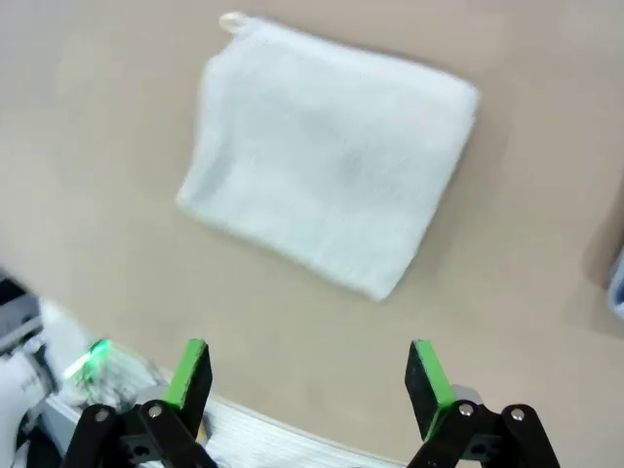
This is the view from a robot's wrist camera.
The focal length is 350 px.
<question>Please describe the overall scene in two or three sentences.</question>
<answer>A white cloth with a small loop at one corner rests on a plain beige surface. Two black gripper fingers with green pads extend into view from below, and part of a bluish object is visible at the right edge. At the lower left, there is some blurred equipment with a bright green light.</answer>
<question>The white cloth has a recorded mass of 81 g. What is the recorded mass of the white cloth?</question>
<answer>It is 81 g.</answer>
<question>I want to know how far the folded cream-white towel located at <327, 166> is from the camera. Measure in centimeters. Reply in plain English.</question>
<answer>The folded cream-white towel located at <327, 166> lies at roughly 23.8 centimeters from the camera.</answer>
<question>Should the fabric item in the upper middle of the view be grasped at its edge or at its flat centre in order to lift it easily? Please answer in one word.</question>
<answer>Edge</answer>
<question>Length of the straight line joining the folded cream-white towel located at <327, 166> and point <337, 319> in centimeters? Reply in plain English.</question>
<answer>The real-world distance between the folded cream-white towel located at <327, 166> and point <337, 319> is approximately 13.3 centimeters.</answer>
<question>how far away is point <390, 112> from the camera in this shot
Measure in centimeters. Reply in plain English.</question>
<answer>Point <390, 112> is at a depth of 21.0 centimeters.</answer>
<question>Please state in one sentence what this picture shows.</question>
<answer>The picture shows a folded white cloth lying on a beige surface, with the two green-tipped black fingers of a gripper at the lower edge.</answer>
